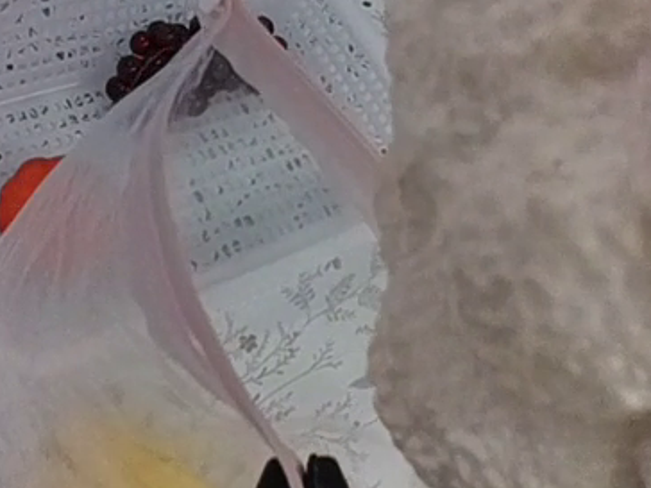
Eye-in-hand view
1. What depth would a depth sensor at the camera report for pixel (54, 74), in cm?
43.4
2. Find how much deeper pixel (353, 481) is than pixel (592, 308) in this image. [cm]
37.0
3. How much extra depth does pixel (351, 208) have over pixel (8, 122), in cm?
10.0
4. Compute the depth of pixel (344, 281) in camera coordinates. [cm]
48.6
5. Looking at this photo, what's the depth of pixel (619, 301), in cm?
5.0
